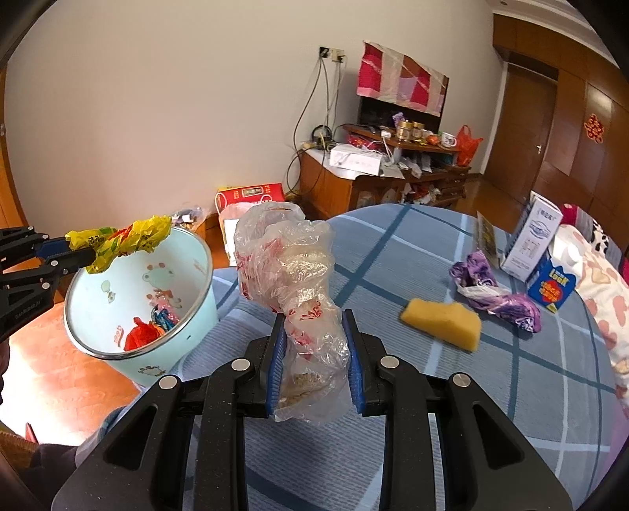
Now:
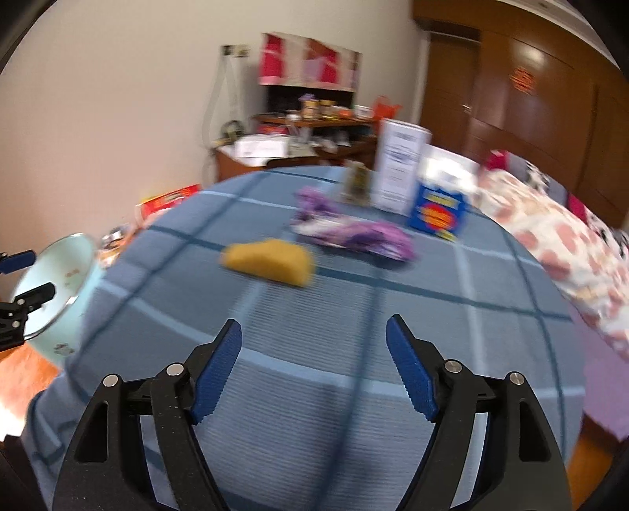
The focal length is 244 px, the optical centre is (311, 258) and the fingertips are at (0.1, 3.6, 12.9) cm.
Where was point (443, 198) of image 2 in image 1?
[560, 277]
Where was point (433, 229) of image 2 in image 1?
[546, 302]
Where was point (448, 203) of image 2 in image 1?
[562, 281]
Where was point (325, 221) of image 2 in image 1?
[487, 289]
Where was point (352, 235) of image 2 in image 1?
[507, 306]
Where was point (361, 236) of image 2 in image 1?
[513, 309]
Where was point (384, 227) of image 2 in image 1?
[528, 302]
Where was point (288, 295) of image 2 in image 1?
[459, 357]
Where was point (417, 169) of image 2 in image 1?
[547, 246]
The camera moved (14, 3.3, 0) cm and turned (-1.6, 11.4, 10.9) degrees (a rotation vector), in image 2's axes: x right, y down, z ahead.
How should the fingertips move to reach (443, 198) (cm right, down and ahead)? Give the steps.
In image 1: (560, 277)
Lens distortion: too large to triangulate
Depth ≈ 27.3 cm
Right of the camera ≈ 16.9 cm
Down from the camera ≈ -7.7 cm
Offset = (right, down, depth) − fingertips = (16.9, -7.7, 27.3) − (0.1, 3.6, 12.9) = (16.8, -11.3, 14.4) cm
Between the fingers? no
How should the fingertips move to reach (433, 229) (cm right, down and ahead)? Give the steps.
In image 1: (546, 302)
Lens distortion: too large to triangulate
Depth ≈ 30.1 cm
Right of the camera ≈ 16.7 cm
Down from the camera ≈ -3.9 cm
Offset = (right, down, depth) − fingertips = (16.7, -3.9, 30.1) − (0.1, 3.6, 12.9) = (16.6, -7.5, 17.2) cm
Between the fingers? no
